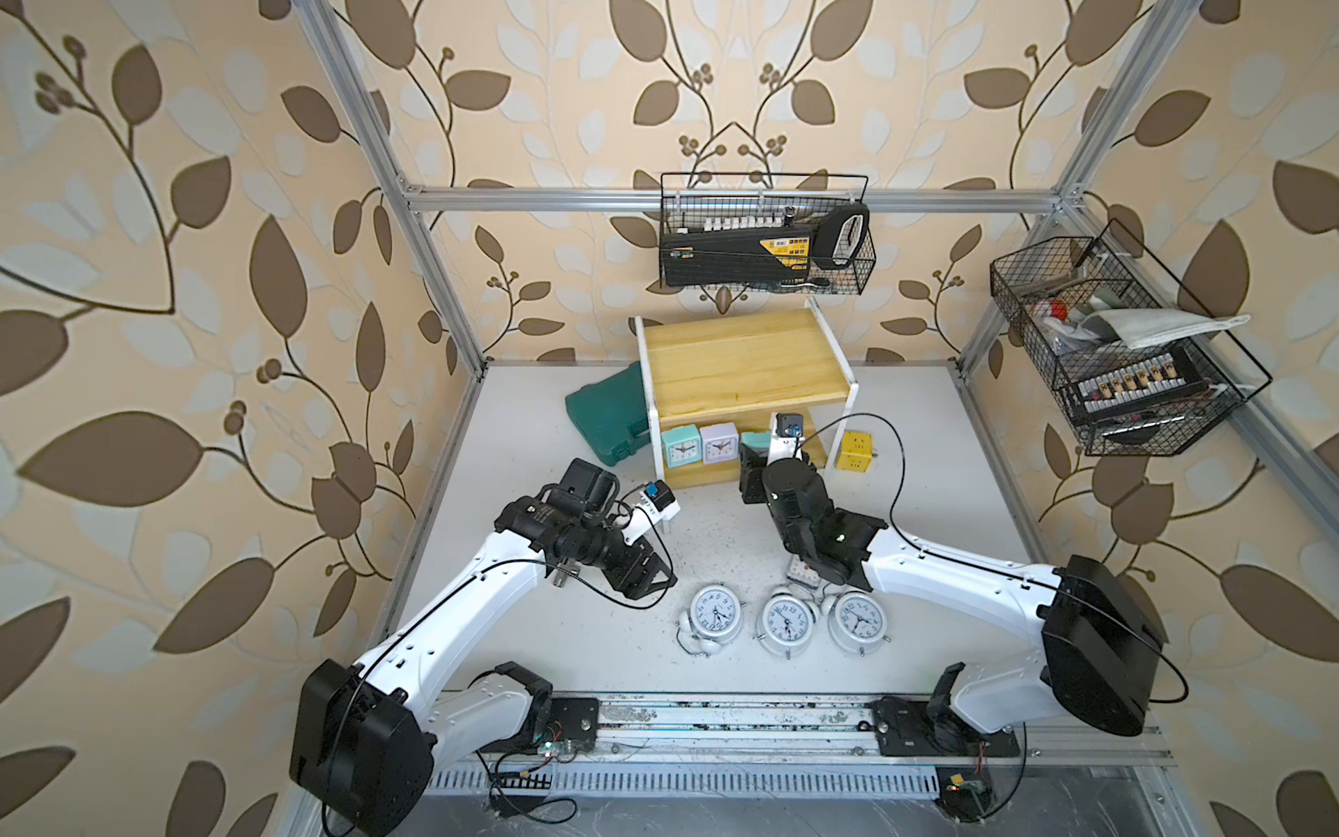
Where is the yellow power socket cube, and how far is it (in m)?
(856, 453), 1.002 m
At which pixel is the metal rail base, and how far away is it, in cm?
(777, 745), 74.4 cm
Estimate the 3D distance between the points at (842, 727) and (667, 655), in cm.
28.1
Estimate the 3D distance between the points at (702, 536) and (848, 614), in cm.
28.2
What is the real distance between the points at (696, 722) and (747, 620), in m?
0.17
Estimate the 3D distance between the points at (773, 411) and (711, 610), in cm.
34.9
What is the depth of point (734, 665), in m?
0.82
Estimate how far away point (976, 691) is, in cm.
61.0
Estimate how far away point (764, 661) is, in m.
0.82
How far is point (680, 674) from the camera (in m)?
0.81
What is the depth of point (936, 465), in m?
1.06
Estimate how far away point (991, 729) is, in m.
0.61
